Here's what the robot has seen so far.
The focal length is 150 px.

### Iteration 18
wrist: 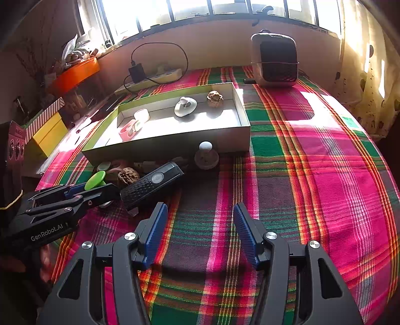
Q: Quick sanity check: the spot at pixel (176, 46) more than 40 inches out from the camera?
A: nope
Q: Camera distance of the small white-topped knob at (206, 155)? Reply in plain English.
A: The small white-topped knob at (206, 155) appears at a camera distance of 6.2 inches.
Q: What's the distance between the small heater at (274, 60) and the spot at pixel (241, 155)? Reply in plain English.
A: Measured in 3D, the distance from the small heater at (274, 60) to the spot at pixel (241, 155) is 9.9 inches.
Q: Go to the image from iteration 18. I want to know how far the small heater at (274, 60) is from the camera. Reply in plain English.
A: The camera is separated from the small heater at (274, 60) by 9.5 inches.
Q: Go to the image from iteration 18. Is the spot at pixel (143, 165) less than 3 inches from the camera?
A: nope

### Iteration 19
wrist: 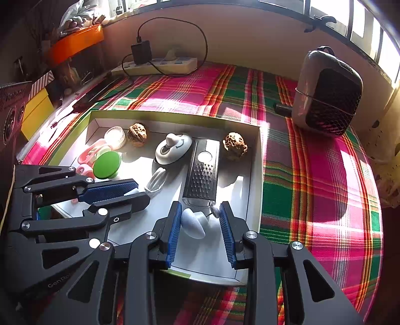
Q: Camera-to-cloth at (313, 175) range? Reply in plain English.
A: In this image, the depth of the cloth at (313, 175) is roughly 6.1 inches.
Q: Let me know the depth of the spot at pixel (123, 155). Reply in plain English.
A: From the viewpoint of this photo, the spot at pixel (123, 155) is 6.9 inches away.
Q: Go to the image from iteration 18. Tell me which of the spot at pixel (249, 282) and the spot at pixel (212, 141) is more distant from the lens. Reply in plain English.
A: Of the spot at pixel (249, 282) and the spot at pixel (212, 141), the one farther from the camera is the spot at pixel (212, 141).
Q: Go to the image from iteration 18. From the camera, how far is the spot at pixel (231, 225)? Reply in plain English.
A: The estimated depth of the spot at pixel (231, 225) from the camera is 4.8 inches.
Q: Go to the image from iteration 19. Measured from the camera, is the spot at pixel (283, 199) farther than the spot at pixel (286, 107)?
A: nope
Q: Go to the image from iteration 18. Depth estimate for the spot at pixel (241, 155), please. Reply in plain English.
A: The camera's distance to the spot at pixel (241, 155) comes out to 6.8 inches.
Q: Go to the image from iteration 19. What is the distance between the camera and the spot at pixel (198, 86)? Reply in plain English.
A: The distance between the lens and the spot at pixel (198, 86) is 10.8 inches.
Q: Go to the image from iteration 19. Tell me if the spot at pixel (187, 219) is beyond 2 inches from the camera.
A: yep
